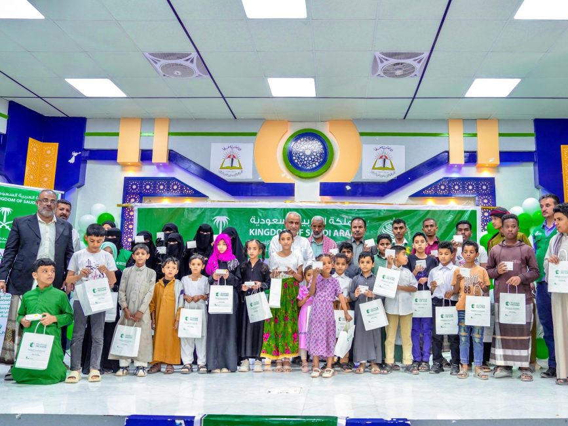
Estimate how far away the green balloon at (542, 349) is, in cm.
508.2
